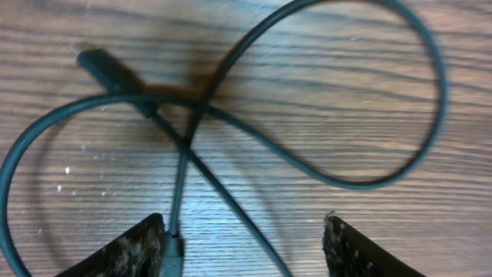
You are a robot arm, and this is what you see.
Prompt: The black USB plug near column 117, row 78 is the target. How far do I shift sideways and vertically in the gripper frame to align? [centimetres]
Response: It's 5.6 cm left and 4.8 cm up in the gripper's frame.

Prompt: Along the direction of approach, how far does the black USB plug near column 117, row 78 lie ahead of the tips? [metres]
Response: It's 0.038 m.

